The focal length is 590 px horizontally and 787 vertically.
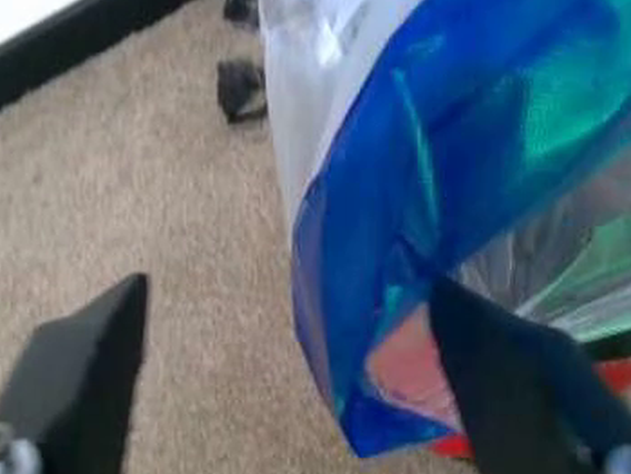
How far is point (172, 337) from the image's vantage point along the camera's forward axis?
468mm

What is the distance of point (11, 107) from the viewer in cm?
58.6

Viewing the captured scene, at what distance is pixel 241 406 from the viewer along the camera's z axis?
44.1 cm

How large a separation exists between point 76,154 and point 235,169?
6.31 inches

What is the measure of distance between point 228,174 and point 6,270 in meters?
0.21

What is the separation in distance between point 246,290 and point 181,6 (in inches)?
10.48

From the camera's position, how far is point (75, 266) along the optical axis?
50.2cm

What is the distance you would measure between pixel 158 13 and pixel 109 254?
21.2 centimetres

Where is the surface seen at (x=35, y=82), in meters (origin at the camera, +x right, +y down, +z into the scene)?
(-0.287, -0.119, 0.587)

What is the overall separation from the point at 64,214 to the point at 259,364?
222 mm

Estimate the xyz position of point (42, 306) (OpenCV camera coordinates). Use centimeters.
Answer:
(-23.7, 4.5, 48.6)

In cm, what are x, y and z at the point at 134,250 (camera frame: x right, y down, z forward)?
(-15.9, 0.9, 50.6)

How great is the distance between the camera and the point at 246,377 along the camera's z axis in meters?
0.45

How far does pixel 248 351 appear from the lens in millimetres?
460

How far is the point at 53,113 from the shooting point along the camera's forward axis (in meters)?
0.58

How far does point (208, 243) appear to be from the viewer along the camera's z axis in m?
0.50

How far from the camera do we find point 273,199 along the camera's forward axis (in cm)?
51.8
